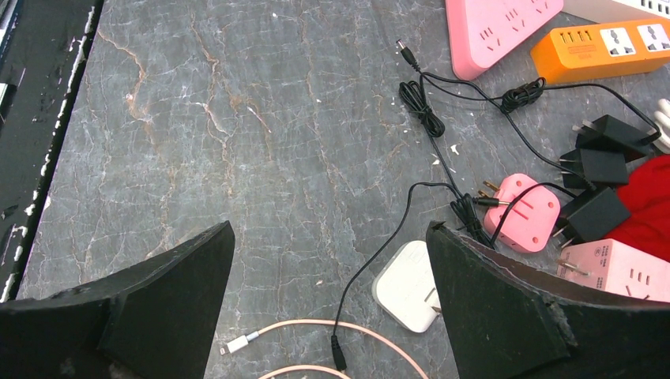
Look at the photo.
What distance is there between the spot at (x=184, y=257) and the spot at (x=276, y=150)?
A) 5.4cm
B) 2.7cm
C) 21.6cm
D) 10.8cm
C) 21.6cm
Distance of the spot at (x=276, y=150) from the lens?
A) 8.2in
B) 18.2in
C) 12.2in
C) 12.2in
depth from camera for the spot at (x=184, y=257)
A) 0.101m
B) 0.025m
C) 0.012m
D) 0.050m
A) 0.101m
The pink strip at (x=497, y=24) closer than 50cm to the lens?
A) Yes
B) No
A) Yes
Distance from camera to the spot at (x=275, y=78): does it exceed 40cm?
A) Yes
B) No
B) No
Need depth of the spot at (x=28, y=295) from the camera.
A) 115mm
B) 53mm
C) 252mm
C) 252mm
